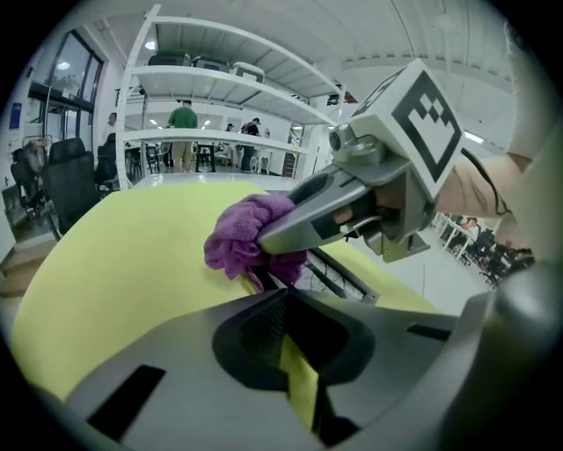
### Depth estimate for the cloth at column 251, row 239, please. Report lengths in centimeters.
12.5 cm

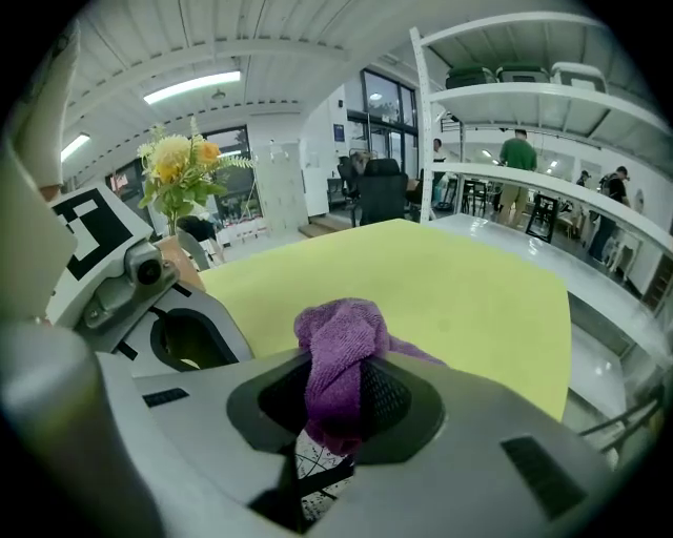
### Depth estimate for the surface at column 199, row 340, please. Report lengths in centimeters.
10.1 cm

